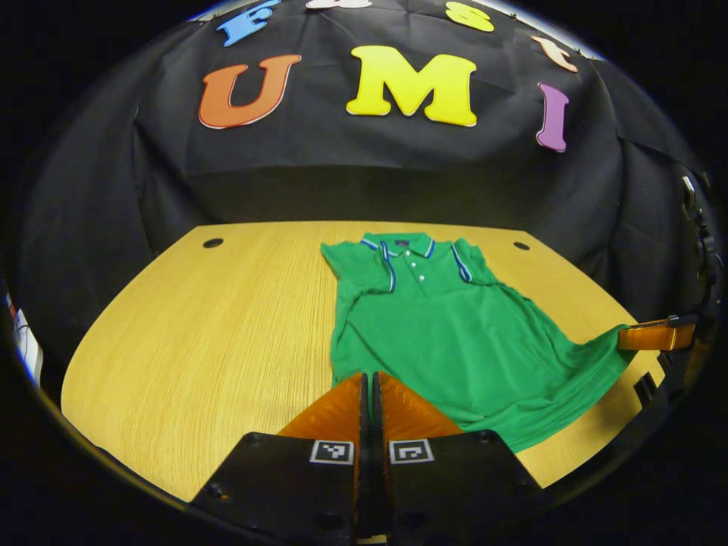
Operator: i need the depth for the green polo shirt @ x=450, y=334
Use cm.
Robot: 27.4
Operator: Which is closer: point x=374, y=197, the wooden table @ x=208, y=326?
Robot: wooden table @ x=208, y=326
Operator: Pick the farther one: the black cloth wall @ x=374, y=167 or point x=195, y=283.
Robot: black cloth wall @ x=374, y=167
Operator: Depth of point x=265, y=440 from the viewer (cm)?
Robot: 6.3
